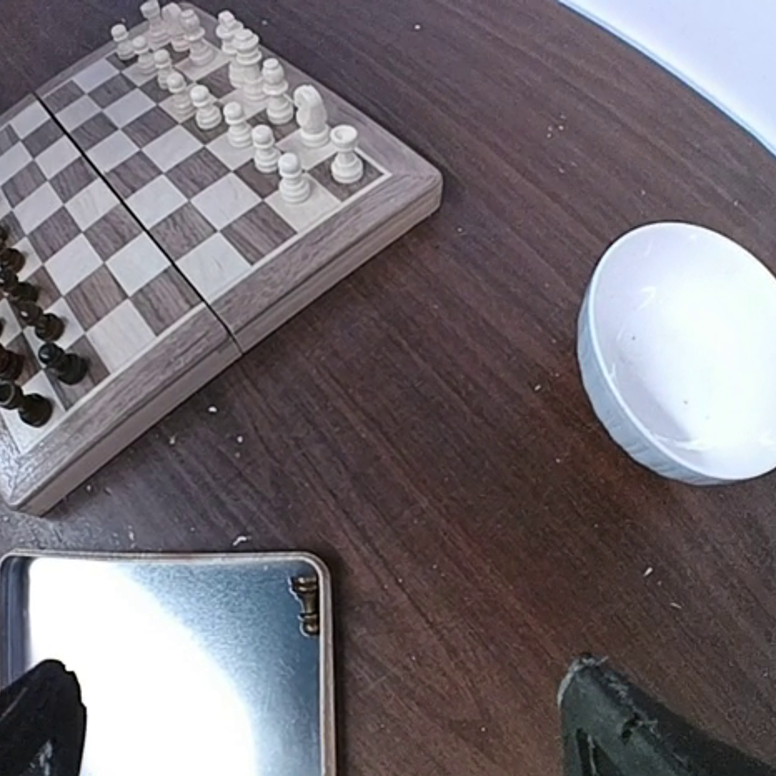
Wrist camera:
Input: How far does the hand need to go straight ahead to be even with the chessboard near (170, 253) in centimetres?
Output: 22.8 centimetres
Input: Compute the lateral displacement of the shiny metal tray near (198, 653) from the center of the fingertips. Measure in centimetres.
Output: left by 5.3 centimetres
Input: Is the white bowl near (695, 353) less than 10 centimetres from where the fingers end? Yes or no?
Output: no
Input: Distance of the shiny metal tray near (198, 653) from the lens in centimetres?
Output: 23.9 centimetres
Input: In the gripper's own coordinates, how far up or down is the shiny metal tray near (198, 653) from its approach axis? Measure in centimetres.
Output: down by 11.8 centimetres
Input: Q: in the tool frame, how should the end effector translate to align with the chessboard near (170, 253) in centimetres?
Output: left by 7.5 centimetres, then up by 4.1 centimetres
